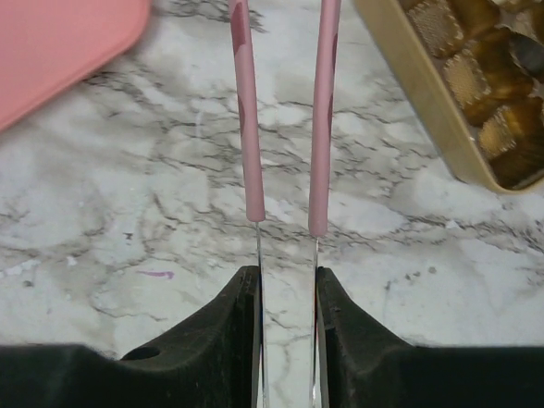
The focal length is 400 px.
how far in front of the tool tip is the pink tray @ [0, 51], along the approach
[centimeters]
16.6cm

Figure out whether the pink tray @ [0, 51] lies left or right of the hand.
left

